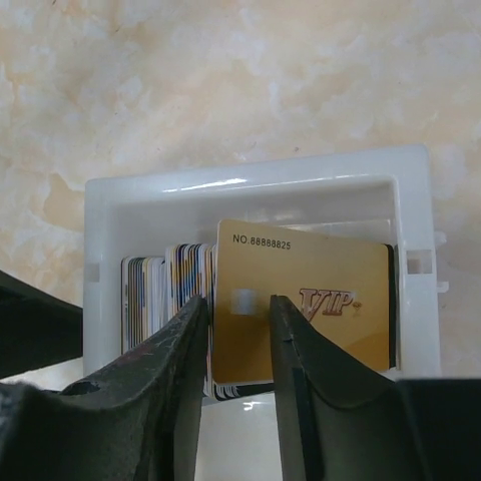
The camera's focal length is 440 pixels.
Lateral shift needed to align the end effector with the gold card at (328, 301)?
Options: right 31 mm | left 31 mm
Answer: right 31 mm
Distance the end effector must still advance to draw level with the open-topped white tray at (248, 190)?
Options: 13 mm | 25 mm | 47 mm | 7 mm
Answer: 25 mm
